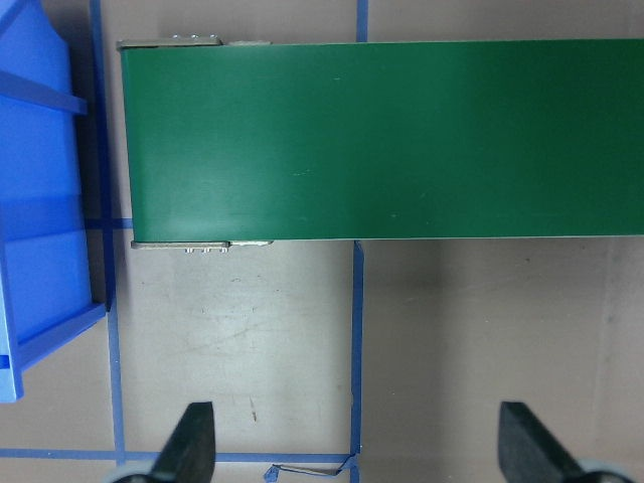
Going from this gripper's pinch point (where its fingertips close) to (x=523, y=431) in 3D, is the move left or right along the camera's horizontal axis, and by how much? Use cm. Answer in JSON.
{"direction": "right", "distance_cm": 4.2}

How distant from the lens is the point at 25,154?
352mm

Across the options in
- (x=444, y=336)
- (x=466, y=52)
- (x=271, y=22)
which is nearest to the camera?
(x=466, y=52)

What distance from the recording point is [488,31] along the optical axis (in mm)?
418

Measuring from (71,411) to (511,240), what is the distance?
0.469m

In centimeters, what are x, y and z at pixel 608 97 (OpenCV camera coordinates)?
(22.1, -11.4, 36.2)

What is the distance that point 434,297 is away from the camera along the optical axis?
1.486 feet

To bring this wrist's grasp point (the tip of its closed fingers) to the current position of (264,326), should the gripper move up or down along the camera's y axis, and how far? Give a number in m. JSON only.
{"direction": "down", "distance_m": 0.024}

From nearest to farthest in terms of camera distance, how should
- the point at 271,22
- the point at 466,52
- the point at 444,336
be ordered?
the point at 466,52 → the point at 271,22 → the point at 444,336

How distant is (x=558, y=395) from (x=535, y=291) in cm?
11.1

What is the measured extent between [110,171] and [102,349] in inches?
6.94

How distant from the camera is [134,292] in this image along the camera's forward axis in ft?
1.495

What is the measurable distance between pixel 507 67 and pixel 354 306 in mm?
246

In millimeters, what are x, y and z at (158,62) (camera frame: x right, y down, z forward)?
(-128, -139, 359)

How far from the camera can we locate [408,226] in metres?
0.374

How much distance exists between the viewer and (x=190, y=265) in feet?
1.481

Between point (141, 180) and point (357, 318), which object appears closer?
point (141, 180)

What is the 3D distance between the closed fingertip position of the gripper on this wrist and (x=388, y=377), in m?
0.318

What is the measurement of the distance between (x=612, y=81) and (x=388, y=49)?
6.90 inches

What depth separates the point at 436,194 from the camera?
0.372 metres

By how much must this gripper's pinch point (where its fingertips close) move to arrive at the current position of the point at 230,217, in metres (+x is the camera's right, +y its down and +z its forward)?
(-0.088, -0.078, 0.215)

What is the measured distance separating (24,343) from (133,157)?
160 mm

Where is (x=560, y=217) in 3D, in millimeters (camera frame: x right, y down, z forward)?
(189, -20, 373)

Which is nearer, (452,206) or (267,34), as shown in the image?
(452,206)

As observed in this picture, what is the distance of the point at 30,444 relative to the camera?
18.84 inches

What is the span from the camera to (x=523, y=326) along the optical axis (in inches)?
17.94

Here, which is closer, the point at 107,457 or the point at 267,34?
the point at 267,34
